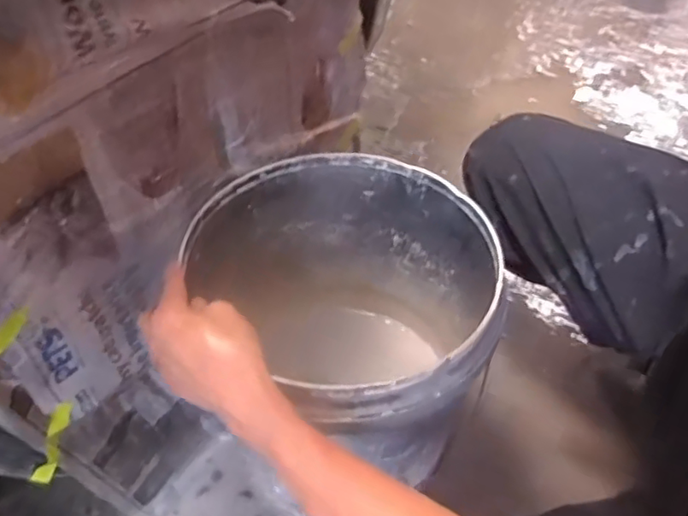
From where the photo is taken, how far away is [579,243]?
66.0 cm

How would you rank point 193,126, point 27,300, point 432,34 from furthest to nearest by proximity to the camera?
point 432,34
point 193,126
point 27,300

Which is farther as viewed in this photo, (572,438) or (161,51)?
(572,438)

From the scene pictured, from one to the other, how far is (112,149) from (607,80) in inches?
49.35

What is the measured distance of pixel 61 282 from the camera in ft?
1.599

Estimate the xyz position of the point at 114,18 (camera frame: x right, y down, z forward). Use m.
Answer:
(-0.175, -0.182, 0.448)

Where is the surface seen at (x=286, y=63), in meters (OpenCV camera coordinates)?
(-0.065, -0.217, 0.673)

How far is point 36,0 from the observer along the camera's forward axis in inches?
15.84

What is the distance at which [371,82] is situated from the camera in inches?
55.44

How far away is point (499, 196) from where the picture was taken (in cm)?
68.9

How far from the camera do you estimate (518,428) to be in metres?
0.836

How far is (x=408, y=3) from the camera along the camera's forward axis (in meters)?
1.608

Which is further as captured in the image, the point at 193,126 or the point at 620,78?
the point at 620,78

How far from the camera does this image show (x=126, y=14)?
456 millimetres

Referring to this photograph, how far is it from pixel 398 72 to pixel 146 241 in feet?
3.440

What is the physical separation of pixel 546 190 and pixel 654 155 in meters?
0.114

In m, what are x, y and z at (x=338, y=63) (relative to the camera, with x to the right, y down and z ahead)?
(-0.009, -0.247, 0.769)

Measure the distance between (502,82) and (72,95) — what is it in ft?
3.954

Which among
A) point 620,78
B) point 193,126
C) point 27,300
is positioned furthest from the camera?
point 620,78

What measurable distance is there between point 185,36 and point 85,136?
128 millimetres

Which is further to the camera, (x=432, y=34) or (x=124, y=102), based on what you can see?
(x=432, y=34)

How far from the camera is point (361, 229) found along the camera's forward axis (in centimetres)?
72.8

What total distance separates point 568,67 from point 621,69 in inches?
4.50
